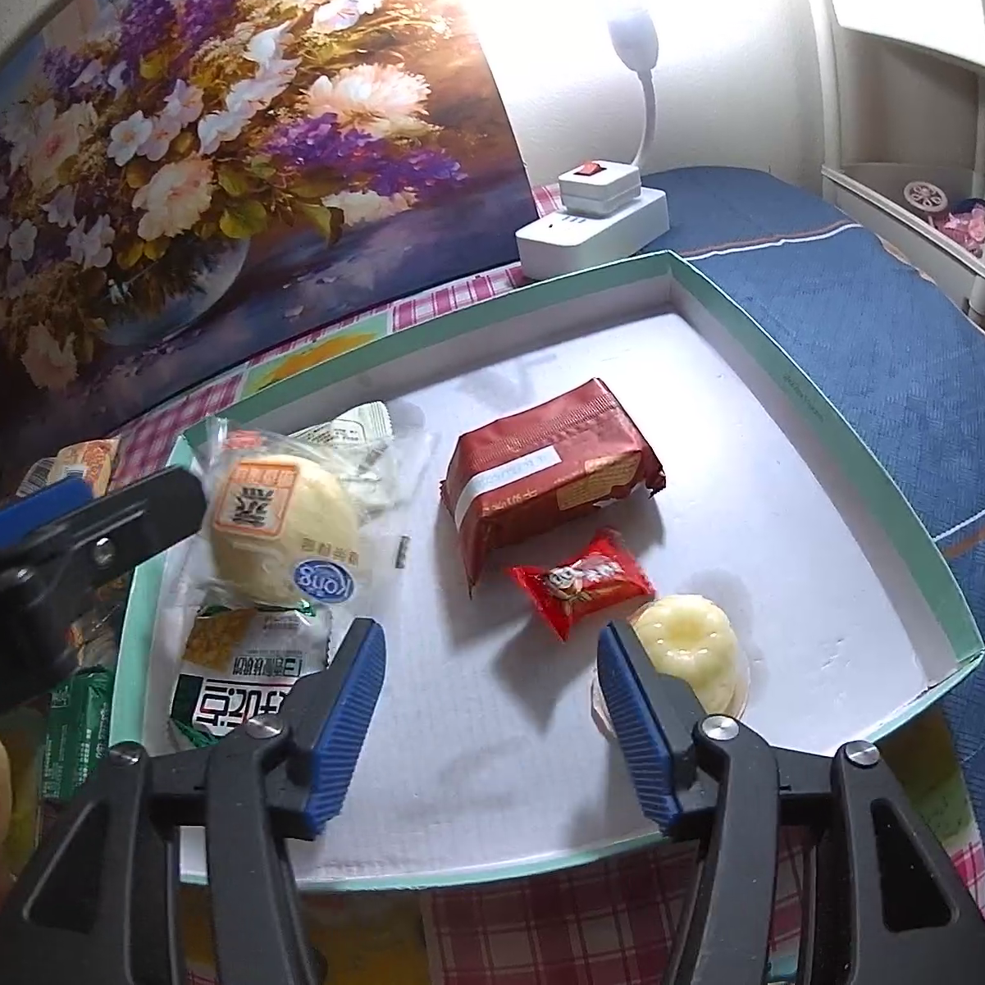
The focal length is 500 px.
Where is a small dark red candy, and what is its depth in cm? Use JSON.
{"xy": [602, 576], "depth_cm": 15.0}
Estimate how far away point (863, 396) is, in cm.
17.8
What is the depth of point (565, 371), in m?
0.234
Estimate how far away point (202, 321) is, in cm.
33.1
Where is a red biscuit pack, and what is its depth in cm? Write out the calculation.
Position in the image: (539, 468)
Endpoints: (453, 518), (634, 425)
Size in the image = √((634 − 453)² + (518 − 425)²) = 203 px
True size ≈ 7.1 cm
Depth = focal length × true size ÷ size in the image = 500 × 7.1 ÷ 203 = 17.5 cm
